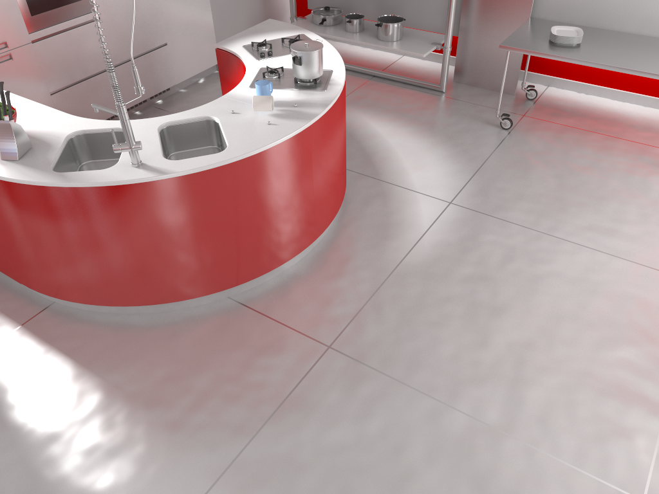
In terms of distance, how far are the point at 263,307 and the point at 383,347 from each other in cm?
71

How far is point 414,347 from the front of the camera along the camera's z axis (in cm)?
291

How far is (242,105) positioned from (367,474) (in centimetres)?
198

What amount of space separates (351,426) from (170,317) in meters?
1.19

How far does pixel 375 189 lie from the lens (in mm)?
4032

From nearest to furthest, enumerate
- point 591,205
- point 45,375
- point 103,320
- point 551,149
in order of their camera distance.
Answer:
point 45,375, point 103,320, point 591,205, point 551,149

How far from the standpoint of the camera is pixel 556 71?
5.18 metres

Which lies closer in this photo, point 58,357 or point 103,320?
point 58,357

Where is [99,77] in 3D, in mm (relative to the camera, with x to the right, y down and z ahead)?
(-1844, -1359, 4575)

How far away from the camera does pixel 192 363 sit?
287 cm

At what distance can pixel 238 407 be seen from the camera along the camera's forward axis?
2.66 m

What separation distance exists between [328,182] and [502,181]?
1426mm

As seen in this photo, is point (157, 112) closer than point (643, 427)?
No

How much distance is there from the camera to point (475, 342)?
115 inches

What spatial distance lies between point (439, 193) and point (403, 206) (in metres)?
0.30

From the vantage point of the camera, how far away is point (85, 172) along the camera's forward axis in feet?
8.63

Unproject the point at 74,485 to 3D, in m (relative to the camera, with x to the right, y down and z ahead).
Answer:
(-1.07, 1.00, 2.38)

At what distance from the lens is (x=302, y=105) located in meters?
3.11

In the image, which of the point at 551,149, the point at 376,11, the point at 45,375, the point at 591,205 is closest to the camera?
the point at 45,375

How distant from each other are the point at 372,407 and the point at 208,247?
1140 millimetres

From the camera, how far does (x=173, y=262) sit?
9.54ft

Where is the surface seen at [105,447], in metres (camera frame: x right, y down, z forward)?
(-0.99, 0.88, 2.52)
